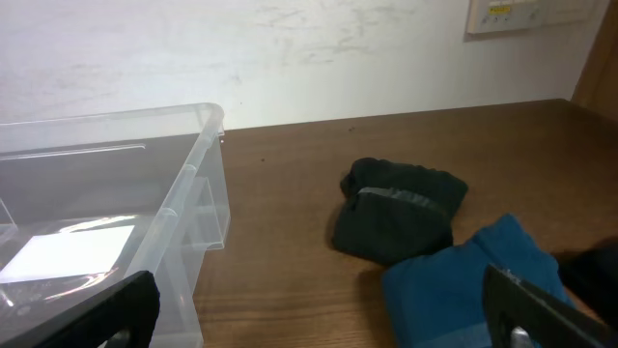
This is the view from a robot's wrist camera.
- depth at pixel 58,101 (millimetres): 571
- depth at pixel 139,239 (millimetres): 362
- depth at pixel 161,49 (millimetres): 538
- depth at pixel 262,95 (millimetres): 591
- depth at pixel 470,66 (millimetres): 585
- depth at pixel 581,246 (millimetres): 315
